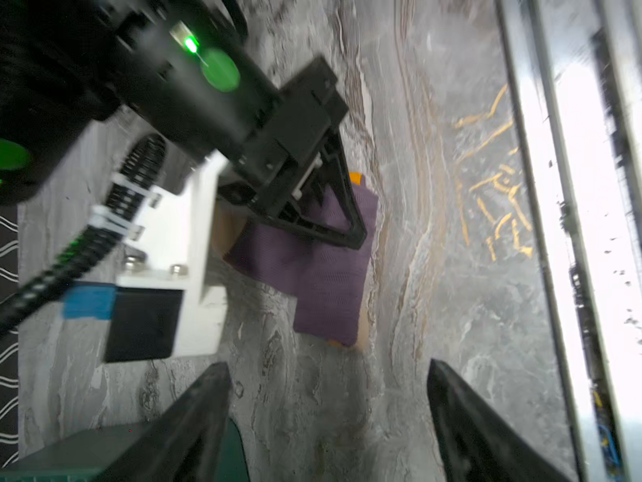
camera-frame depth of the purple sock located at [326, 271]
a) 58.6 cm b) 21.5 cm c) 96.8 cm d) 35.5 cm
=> b
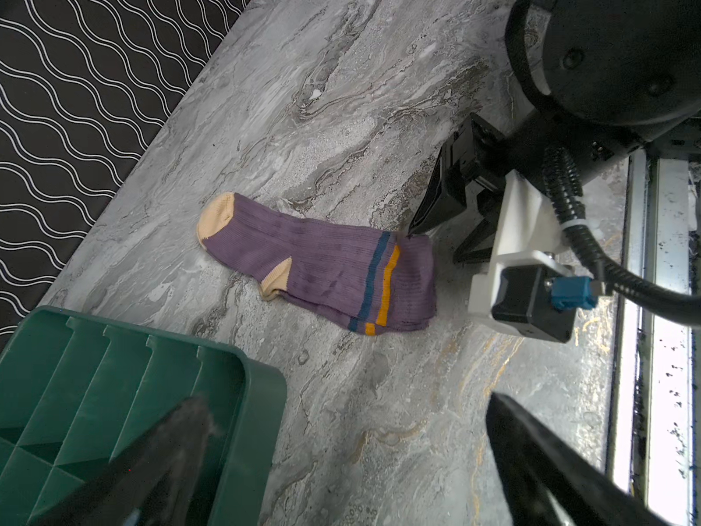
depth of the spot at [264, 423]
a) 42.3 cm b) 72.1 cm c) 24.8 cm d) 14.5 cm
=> c
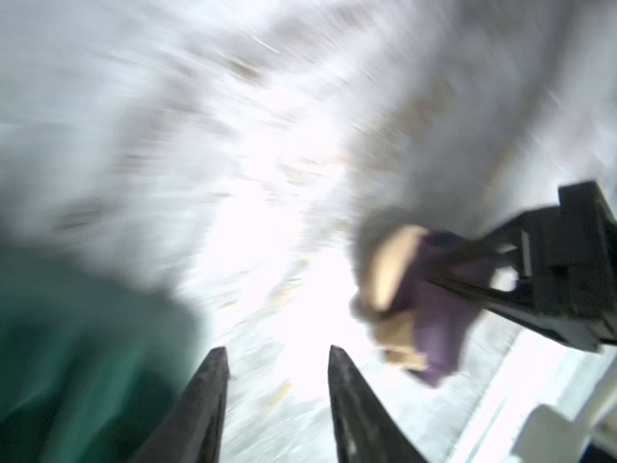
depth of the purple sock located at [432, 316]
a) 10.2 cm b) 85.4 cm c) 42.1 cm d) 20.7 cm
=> d
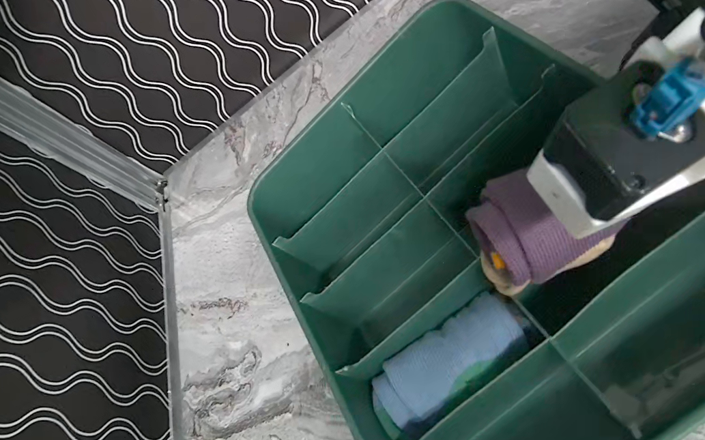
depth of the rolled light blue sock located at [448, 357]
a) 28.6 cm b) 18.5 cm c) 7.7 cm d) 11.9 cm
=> a
